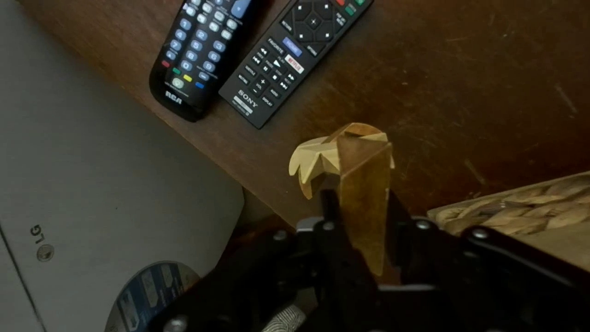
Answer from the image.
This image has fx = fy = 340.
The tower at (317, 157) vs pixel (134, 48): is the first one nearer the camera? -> yes
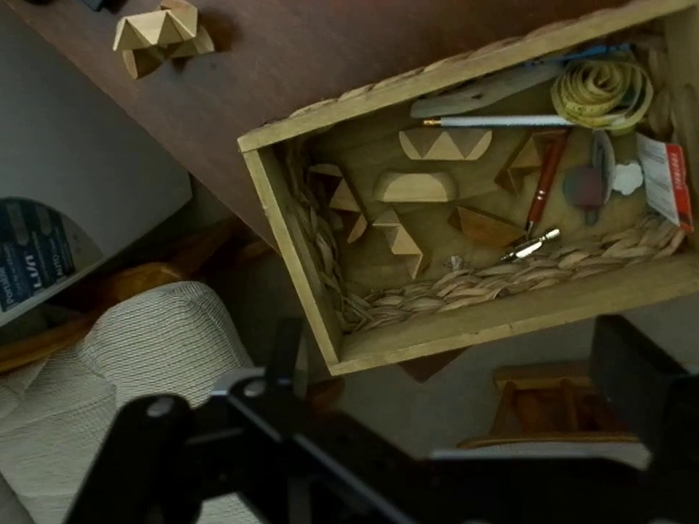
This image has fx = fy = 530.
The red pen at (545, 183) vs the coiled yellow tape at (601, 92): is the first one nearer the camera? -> no
